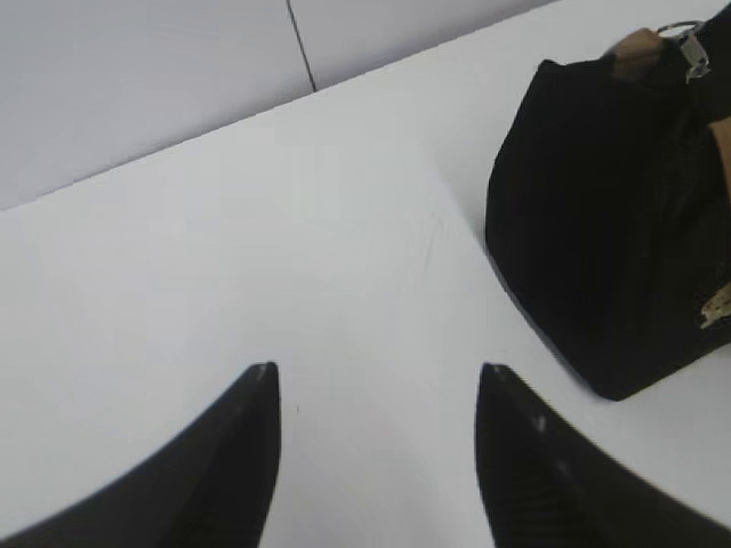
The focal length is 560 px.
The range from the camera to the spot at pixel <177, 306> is 45.0cm.
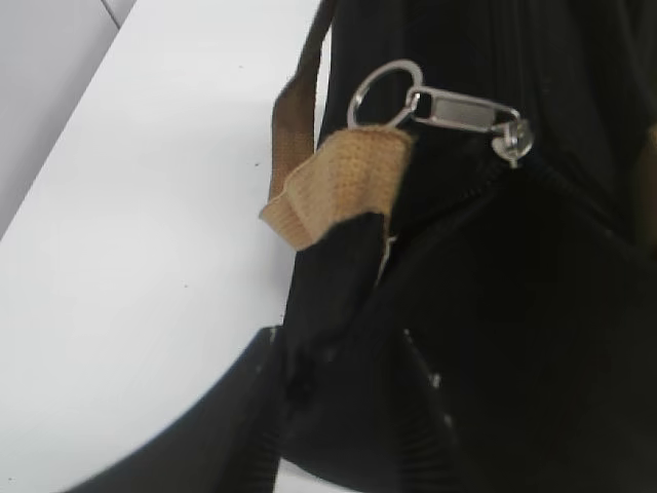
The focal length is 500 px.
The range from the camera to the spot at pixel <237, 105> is 35.7cm.
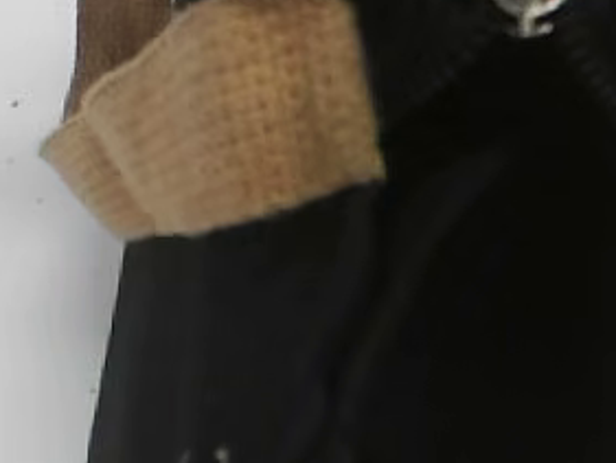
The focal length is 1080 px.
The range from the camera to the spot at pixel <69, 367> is 27.8cm.
